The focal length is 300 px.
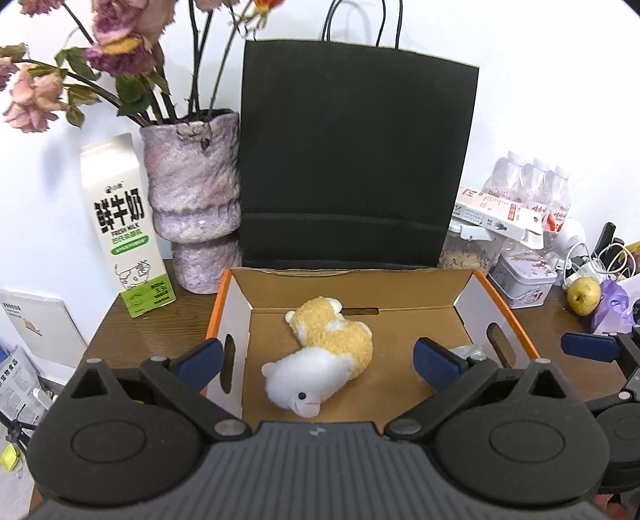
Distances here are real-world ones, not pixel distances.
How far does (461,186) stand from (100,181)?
0.511 metres

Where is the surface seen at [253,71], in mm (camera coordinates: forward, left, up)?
(253, 66, 200)

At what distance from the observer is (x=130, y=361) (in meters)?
0.298

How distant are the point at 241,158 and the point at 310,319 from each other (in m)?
0.190

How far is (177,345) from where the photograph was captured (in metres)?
0.327

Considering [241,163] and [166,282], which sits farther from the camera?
[166,282]

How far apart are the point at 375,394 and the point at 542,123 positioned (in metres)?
0.507

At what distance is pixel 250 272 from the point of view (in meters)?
0.347

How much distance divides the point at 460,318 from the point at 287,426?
0.396 meters

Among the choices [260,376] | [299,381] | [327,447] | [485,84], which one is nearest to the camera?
[327,447]

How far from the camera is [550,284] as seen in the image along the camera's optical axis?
394 millimetres

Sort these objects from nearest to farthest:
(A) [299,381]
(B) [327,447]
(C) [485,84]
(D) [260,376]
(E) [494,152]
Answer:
(B) [327,447]
(A) [299,381]
(D) [260,376]
(C) [485,84]
(E) [494,152]

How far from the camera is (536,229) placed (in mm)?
313

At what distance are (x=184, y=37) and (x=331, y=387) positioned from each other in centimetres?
47.8

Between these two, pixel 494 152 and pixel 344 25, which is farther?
pixel 494 152

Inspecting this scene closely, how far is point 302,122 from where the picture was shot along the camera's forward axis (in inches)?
11.21

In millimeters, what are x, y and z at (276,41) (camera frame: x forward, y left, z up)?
(238, 43, 229)

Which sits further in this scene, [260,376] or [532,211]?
[532,211]

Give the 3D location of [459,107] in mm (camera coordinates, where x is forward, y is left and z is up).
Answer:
(260, -151, 170)

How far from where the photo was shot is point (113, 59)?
15.4cm

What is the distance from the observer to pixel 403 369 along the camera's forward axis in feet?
1.048

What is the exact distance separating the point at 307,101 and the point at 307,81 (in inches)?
0.86

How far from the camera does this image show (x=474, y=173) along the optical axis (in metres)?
0.426
